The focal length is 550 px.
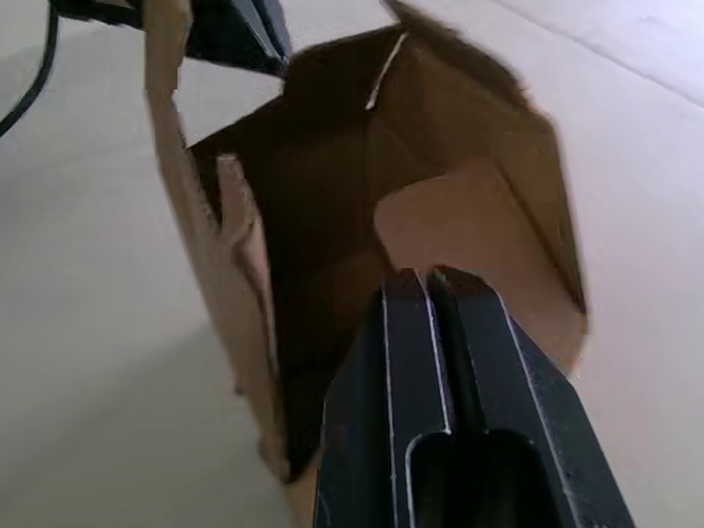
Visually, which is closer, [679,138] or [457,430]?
[457,430]

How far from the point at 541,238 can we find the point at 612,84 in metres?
0.20

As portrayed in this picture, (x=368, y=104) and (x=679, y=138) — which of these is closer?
(x=368, y=104)

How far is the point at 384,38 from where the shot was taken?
0.16 metres

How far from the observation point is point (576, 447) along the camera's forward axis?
5.9 cm

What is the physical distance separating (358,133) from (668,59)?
0.22 metres

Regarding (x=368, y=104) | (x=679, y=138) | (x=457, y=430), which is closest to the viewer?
(x=457, y=430)

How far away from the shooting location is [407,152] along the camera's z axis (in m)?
0.16

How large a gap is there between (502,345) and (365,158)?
0.356ft

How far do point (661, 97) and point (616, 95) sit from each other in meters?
0.02

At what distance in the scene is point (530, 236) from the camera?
0.12m

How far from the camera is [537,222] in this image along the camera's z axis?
0.12m

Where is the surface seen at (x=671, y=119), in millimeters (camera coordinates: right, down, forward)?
(154, -70, 256)

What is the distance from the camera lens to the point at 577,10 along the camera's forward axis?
339 mm

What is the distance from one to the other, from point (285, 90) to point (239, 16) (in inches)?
0.96

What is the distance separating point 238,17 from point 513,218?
0.294 ft

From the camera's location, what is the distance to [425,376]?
0.212 ft

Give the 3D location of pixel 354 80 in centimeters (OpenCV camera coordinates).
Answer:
(0.1, -5.4, 16.2)

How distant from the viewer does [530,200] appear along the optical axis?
0.13 metres

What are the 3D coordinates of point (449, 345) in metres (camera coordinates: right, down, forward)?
(0.013, 0.011, 0.070)

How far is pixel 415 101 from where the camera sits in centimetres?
16.0

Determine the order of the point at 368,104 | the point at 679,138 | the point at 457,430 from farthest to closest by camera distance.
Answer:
the point at 679,138 → the point at 368,104 → the point at 457,430
